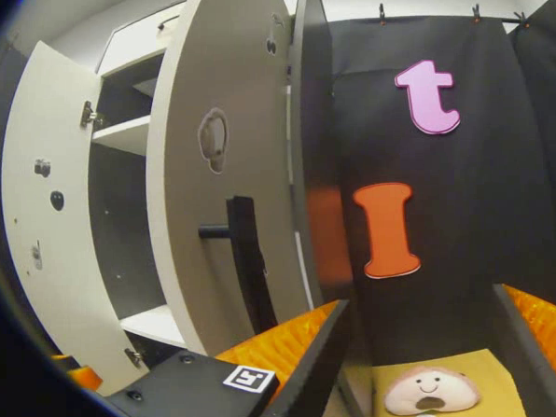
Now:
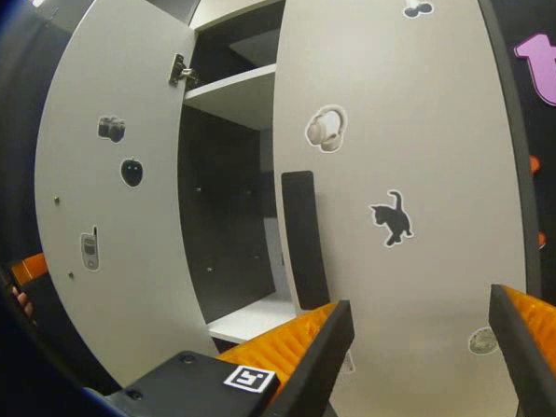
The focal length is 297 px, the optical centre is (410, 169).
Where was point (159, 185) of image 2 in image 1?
[75, 209]
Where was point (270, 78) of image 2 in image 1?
[148, 125]
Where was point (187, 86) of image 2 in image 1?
[94, 127]
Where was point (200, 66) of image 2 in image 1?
[104, 108]
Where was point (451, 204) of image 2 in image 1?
hidden
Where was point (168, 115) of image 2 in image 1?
[80, 153]
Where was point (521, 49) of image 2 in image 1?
[401, 78]
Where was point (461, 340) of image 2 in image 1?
hidden
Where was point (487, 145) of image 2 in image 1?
hidden
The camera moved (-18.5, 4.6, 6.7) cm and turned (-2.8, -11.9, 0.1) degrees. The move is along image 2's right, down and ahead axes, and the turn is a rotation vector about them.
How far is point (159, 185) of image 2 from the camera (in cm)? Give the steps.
In image 1: (75, 209)
Lens distortion: too large to triangulate
Depth ≈ 34.5 cm
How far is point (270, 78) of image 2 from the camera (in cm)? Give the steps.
In image 1: (148, 125)
Lens distortion: too large to triangulate
Depth ≈ 40.3 cm
